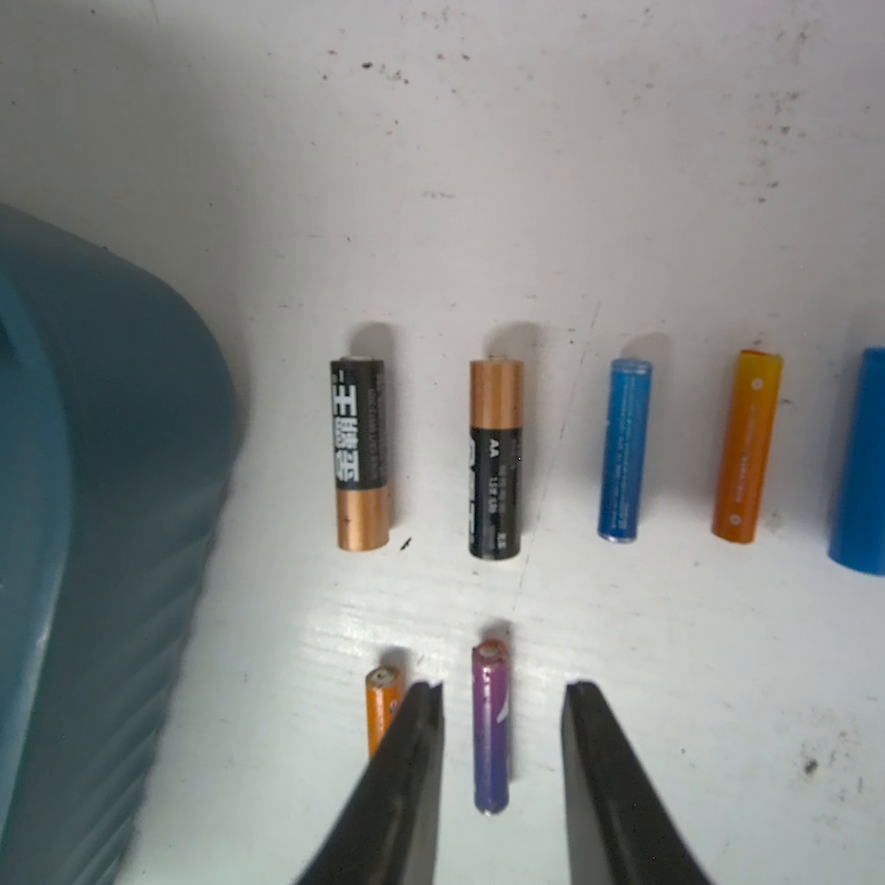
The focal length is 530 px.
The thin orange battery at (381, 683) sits 15.1 cm from the camera.
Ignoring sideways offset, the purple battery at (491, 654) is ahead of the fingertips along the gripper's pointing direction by 4.2 cm.
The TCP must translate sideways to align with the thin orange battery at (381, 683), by 3.2 cm to the left.
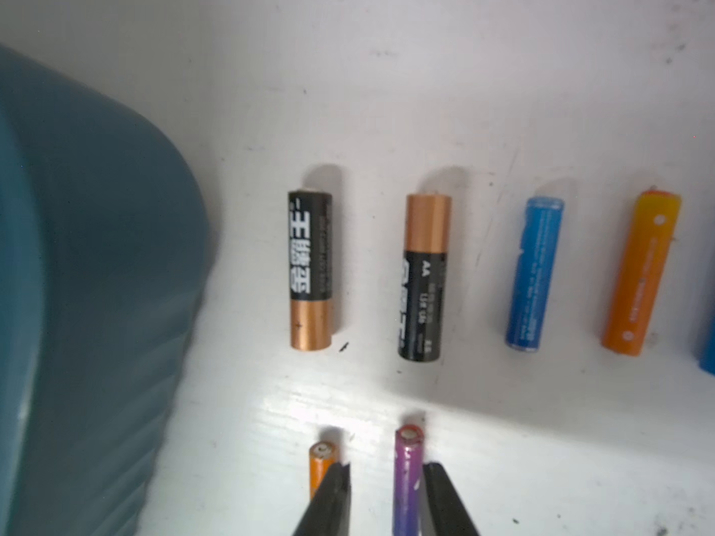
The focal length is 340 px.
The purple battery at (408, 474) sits 11.7 cm from the camera.
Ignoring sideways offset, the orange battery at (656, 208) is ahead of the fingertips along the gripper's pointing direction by 3.0 cm.
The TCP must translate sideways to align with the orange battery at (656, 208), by 7.5 cm to the right.
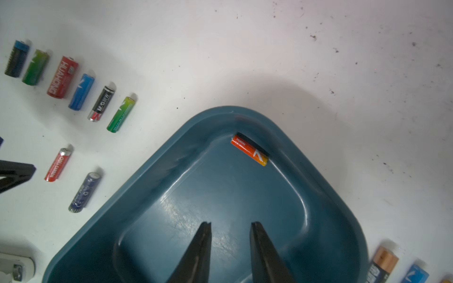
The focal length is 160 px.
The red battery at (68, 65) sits 19.0 cm from the camera.
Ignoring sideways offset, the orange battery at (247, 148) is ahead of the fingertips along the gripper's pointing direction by 8.0 cm.
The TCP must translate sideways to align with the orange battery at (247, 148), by 2.1 cm to the right.
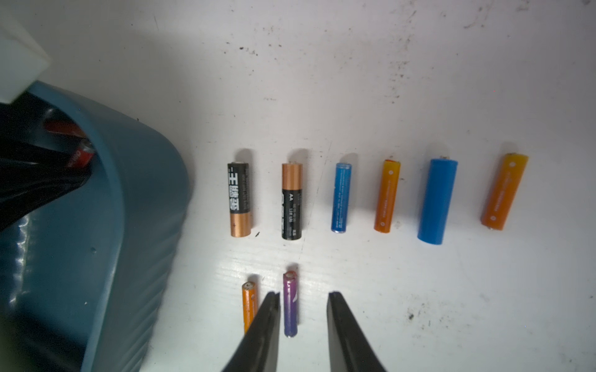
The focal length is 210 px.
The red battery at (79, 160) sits 15.3 cm from the camera.
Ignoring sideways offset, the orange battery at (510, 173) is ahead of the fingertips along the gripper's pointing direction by 5.1 cm.
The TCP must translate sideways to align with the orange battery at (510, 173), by 12.4 cm to the right.
